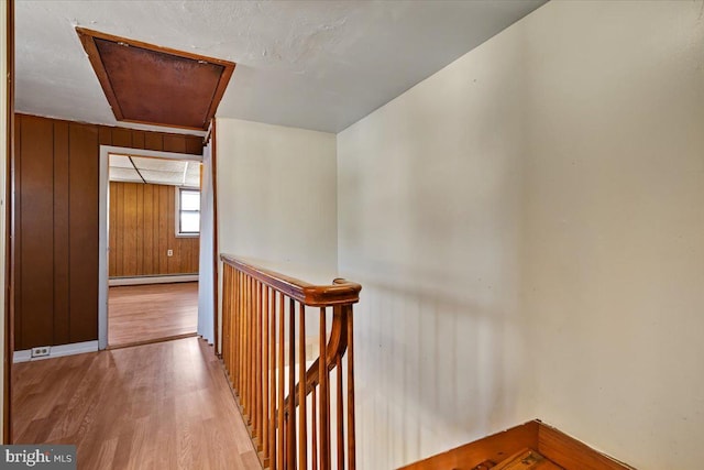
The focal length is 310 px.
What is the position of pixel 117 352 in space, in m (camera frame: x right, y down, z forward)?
(-2.14, 1.07, 2.83)

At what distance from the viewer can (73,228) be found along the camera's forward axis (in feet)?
9.33

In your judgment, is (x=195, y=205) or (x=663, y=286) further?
(x=195, y=205)

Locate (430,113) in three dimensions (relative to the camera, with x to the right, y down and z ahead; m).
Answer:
(0.51, -0.79, 2.03)

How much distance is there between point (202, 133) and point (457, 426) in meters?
3.30

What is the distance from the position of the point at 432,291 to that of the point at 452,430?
0.81 meters

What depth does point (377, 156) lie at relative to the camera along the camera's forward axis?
2.60 metres

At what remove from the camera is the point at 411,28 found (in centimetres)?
152

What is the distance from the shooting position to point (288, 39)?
5.25 ft

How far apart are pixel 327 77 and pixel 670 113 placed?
170 centimetres

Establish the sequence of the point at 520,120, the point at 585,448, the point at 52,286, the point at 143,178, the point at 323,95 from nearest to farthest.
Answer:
the point at 585,448 < the point at 520,120 < the point at 323,95 < the point at 52,286 < the point at 143,178

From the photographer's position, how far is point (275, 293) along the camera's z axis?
1291mm

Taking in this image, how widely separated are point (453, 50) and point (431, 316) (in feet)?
5.16

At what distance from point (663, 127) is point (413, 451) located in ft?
7.28

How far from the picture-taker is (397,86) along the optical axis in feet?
7.07

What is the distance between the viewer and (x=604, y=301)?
3.91ft

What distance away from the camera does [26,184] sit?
269cm

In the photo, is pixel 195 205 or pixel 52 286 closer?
pixel 52 286

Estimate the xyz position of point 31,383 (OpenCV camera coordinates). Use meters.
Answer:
(-2.31, 1.07, 2.24)

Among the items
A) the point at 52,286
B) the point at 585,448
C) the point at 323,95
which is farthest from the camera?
the point at 52,286

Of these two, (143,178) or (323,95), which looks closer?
(323,95)

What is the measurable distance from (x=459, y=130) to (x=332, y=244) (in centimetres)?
178

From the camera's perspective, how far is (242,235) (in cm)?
283
